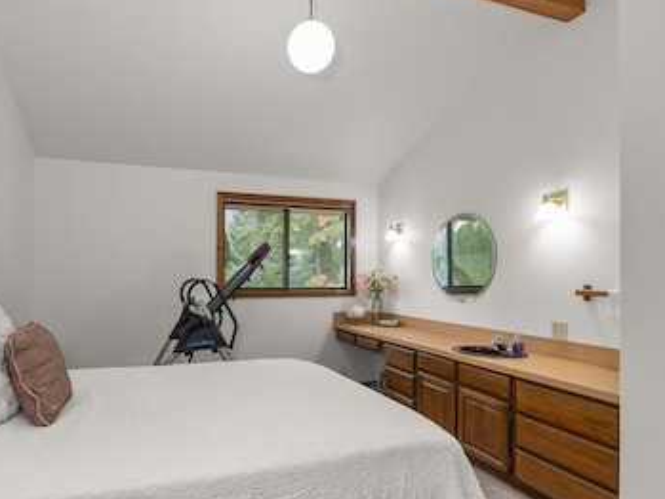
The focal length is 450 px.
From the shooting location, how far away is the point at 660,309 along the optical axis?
202 cm

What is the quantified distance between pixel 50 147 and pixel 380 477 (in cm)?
371

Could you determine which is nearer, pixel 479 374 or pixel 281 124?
pixel 479 374

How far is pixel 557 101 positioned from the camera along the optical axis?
319cm

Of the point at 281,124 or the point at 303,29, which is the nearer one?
the point at 303,29

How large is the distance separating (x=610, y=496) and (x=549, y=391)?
506mm

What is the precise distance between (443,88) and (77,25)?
9.04ft

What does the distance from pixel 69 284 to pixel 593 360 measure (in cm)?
398

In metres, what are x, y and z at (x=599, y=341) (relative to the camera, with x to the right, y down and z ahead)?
(1.54, 0.56, 2.88)

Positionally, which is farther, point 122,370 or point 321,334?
point 321,334

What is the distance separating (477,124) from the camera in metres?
3.84

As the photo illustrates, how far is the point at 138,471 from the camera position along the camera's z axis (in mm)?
1154

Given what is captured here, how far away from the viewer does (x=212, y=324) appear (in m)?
3.39

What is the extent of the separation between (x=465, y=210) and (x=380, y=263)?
1356mm

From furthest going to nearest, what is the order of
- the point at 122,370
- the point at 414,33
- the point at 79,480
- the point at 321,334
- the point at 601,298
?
1. the point at 321,334
2. the point at 414,33
3. the point at 601,298
4. the point at 122,370
5. the point at 79,480

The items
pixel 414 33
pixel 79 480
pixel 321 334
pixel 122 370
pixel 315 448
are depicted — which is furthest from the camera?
pixel 321 334

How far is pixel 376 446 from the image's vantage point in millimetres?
1409

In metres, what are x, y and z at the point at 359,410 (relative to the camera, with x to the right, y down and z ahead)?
(0.09, 0.62, 1.74)

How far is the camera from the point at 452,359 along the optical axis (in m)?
3.15

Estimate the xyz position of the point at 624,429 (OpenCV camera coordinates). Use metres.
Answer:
(1.24, 0.79, 2.12)

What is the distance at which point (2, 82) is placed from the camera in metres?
2.89

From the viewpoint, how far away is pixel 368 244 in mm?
5042

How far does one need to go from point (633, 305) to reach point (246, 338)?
317 centimetres
